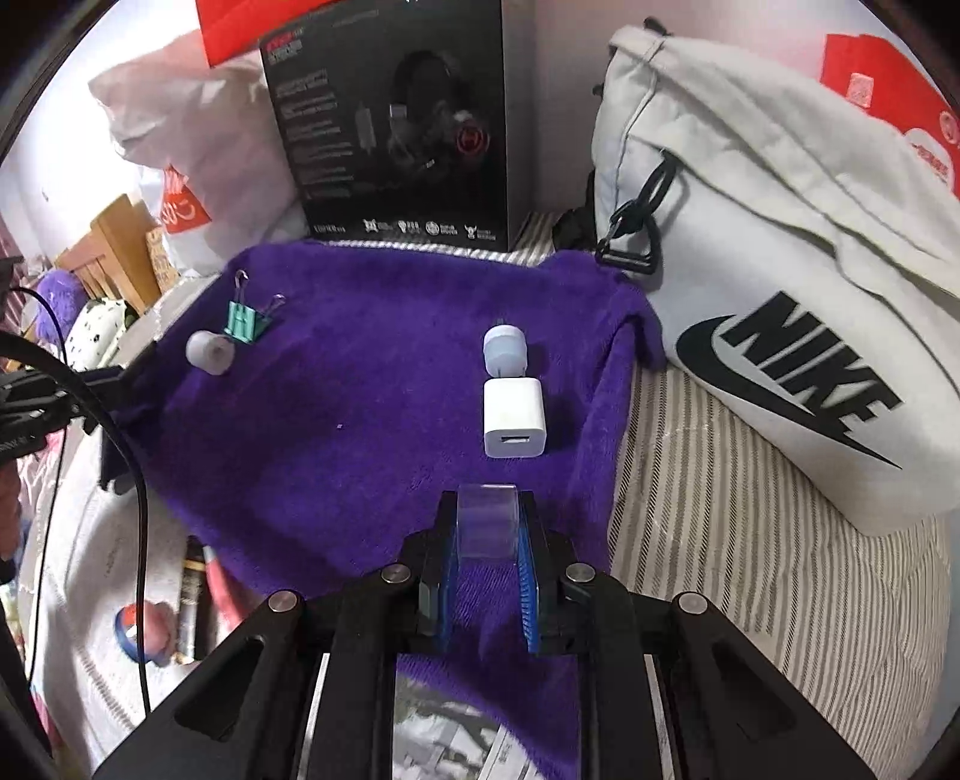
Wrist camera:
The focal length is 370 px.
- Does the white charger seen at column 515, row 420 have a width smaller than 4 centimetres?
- yes
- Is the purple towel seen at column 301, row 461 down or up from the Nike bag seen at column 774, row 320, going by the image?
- down
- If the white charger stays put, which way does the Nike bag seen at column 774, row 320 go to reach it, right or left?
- left
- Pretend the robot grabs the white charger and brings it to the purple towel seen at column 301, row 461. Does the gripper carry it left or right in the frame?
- left
